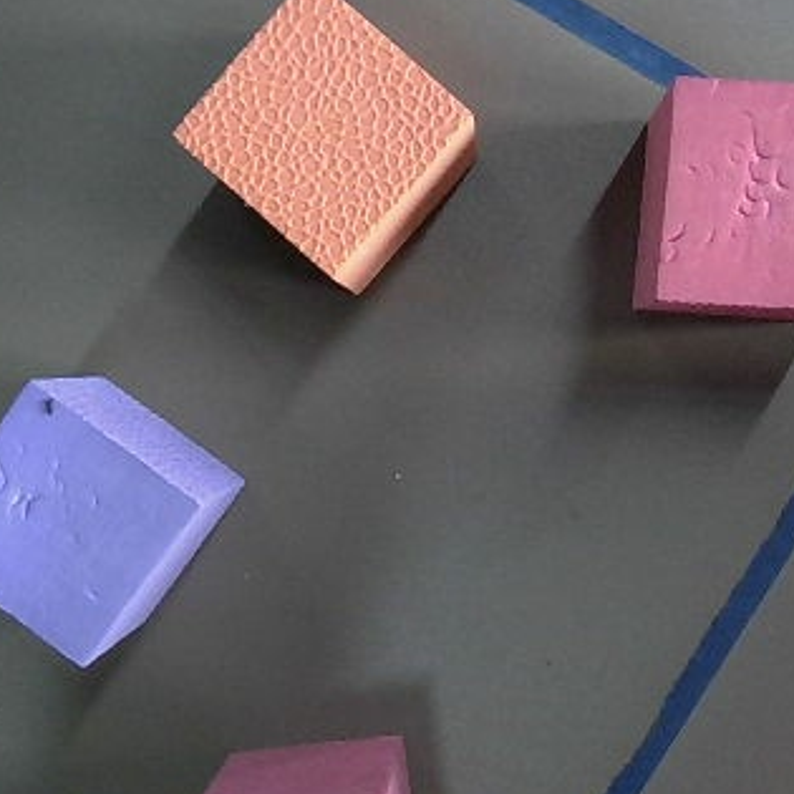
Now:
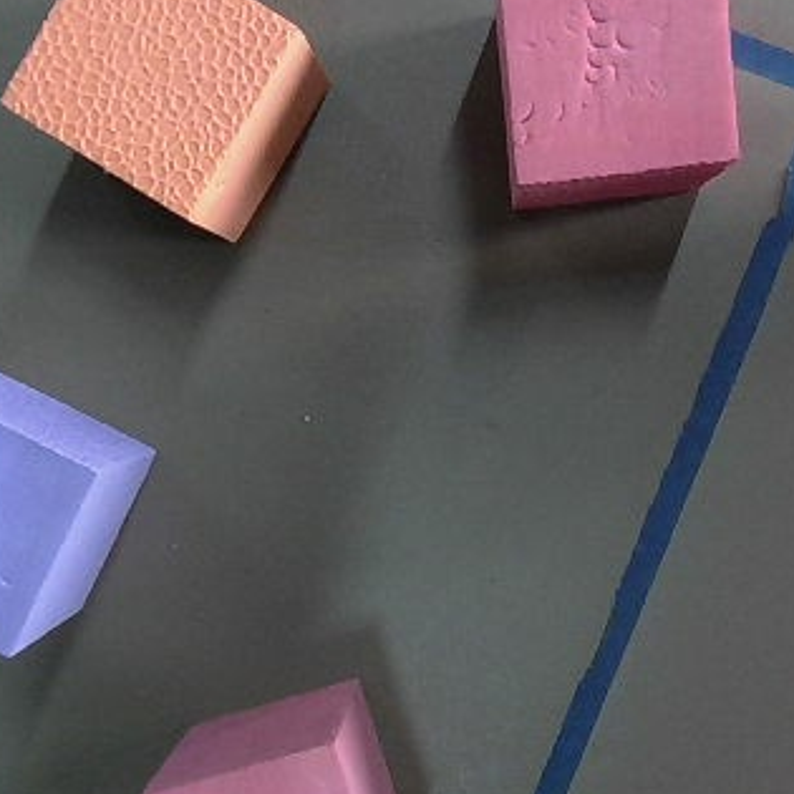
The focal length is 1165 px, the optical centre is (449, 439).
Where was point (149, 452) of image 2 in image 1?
[239, 482]
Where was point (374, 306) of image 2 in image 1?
[481, 378]
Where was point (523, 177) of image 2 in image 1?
[662, 293]
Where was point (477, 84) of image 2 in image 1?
[619, 183]
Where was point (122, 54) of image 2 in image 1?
[298, 108]
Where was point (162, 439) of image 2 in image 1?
[251, 470]
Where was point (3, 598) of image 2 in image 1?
[87, 610]
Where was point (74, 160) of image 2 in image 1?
[223, 191]
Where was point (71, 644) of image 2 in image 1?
[128, 653]
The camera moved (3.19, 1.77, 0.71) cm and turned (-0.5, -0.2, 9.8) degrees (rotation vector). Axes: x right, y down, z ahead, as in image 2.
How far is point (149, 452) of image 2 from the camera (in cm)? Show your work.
Same point in image 1: (239, 482)
Lens distortion: small
With the camera's turn undone = (239, 482) rotated by (0.5, 0.2, -9.8) degrees = (253, 507)
Disparity in x = 253 - 149 = 104 px
Pixels from centre = 253 - 449 = -196 px
Depth = (focal length × move right - pixels from centre × move ahead) / disparity = (1165 × 3.19 - (-196) × 0.71) / 104 = (3716.35 - (-139.16)) / 104 = 3855.51 / 104 = 37.1 cm
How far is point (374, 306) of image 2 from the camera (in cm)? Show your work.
Same point in image 1: (481, 378)
Lens distortion: small
With the camera's turn undone = (481, 378) rotated by (0.5, 0.2, -9.8) degrees = (473, 363)
Disparity in x = 473 - 374 = 99 px
Pixels from centre = 473 - 449 = 24 px
Depth = (focal length × move right - pixels from centre × move ahead) / disparity = (1165 × 3.19 - 24 × 0.71) / 99 = (3716.35 - 17.04) / 99 = 3699.31 / 99 = 37.4 cm
